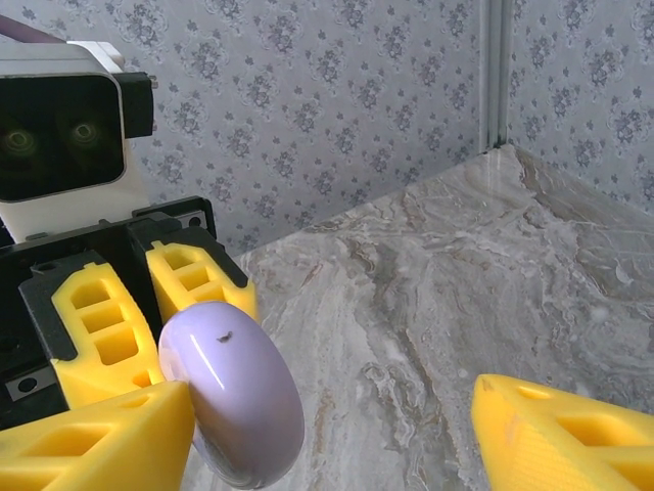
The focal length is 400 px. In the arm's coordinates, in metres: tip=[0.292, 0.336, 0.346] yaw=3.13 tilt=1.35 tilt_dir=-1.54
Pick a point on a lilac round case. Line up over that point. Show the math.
Lilac round case: at (248, 437)
Where the gripper would land: below the picture
Gap right in the picture ≈ -0.019 m
Gap up in the picture ≈ -0.008 m, ignoring height (the point only appears above the landing spot because of the viewpoint)
Picture right, in the arm's axes = (cos(yaw), sin(yaw)) = (cos(3.13), sin(3.13)) = (-1.000, 0.012)
Picture up, in the arm's axes = (-sin(yaw), cos(yaw)) = (-0.012, -1.000)
Move = gap right × picture right + gap up × picture up = -0.019 × (-1.000, 0.012) + (-0.008) × (-0.012, -1.000) = (0.019, 0.008) m
Target = tip + move = (0.292, 0.336) + (0.019, 0.008) = (0.311, 0.344) m
Distance to move = √(0.019² + 0.008²) = 0.021 m
Lined up before moving (within 0.02 m)? 0.021 ≥ 0.02, so no
